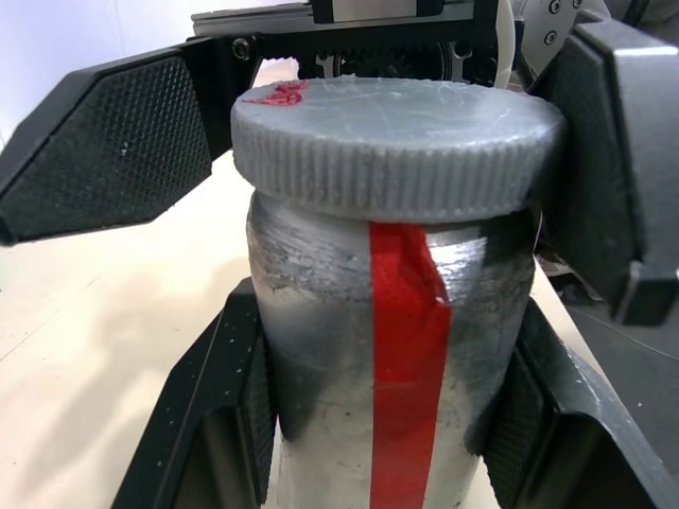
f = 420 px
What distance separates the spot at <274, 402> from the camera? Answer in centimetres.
7.5 cm
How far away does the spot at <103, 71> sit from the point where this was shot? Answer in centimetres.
6.3 cm
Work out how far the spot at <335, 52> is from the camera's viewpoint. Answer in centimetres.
9.5 cm
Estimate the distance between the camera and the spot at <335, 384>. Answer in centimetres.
6.2 cm
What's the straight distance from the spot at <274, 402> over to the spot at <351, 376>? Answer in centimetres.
2.2 cm
